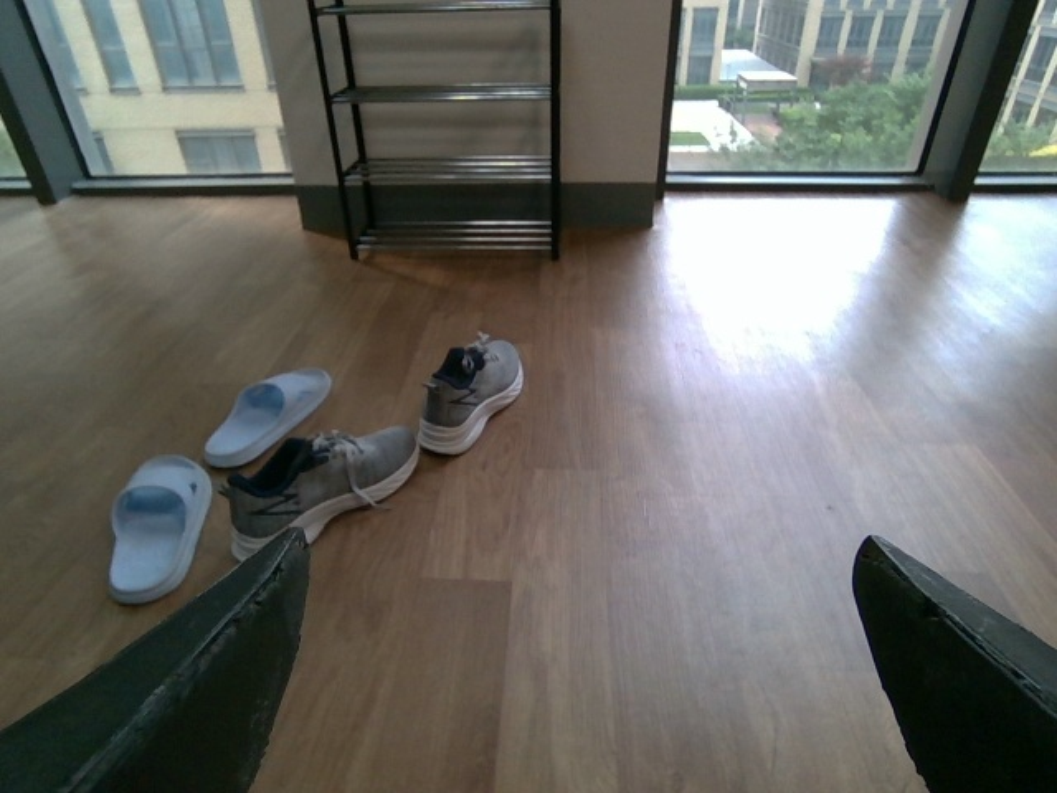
If you stuck a marker halfway between the pale blue slide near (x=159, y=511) and the sneaker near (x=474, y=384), which side of the marker would the pale blue slide be on, right or left?
left

If I drag the sneaker straight away from the pale blue slide, which way does it move in the image, left or right?
right

Suppose the image is rotated 180 degrees. Which of the pale blue slide or the sneaker would end up nearer the top edge?
the pale blue slide

Scrolling through this picture from its lower end, which of the pale blue slide or the sneaker do you come across first?
the pale blue slide

